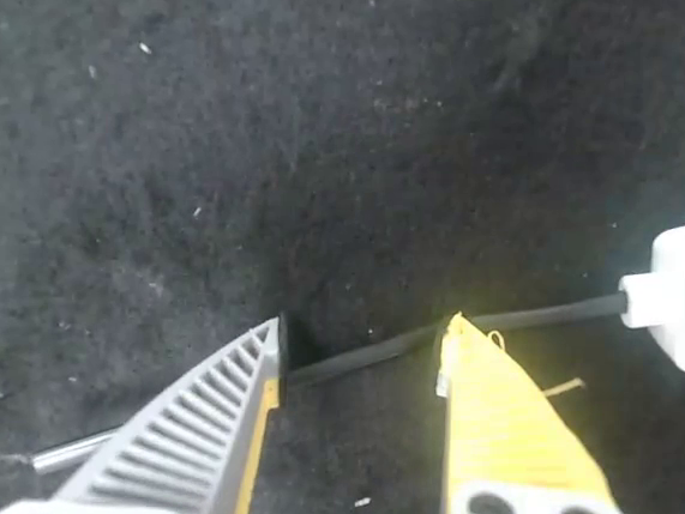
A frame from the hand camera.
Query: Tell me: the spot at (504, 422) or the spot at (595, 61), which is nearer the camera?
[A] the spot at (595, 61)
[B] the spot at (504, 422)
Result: B
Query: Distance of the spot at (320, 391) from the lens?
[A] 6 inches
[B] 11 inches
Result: A
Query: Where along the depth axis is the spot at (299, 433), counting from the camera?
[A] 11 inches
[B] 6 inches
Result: B
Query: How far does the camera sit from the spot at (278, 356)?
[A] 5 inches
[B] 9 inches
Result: A
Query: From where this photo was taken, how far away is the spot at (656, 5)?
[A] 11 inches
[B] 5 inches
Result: B
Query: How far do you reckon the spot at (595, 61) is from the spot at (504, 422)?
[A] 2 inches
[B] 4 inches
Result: B
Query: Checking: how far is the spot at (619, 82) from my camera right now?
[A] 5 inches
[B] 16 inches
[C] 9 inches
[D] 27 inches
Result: A
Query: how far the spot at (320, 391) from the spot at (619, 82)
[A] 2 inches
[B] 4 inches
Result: B
